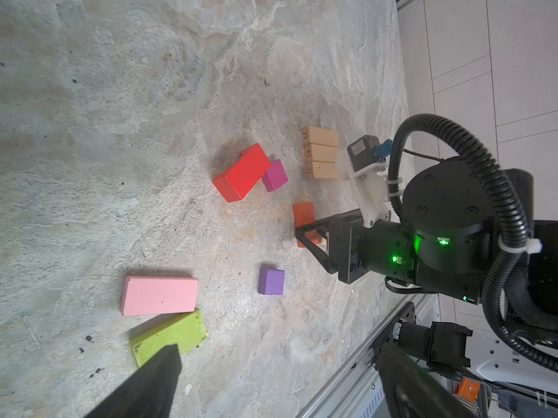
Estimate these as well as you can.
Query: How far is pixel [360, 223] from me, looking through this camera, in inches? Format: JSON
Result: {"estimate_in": 10.0}
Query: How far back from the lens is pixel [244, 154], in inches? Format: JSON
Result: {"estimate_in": 10.2}
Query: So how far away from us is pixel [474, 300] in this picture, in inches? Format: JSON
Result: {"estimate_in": 7.6}
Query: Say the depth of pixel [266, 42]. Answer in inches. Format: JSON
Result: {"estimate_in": 13.0}
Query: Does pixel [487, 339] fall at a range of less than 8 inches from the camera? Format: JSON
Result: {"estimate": false}
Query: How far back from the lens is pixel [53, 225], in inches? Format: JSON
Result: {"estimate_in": 6.9}
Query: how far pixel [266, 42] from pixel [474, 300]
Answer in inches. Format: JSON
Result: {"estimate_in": 14.3}
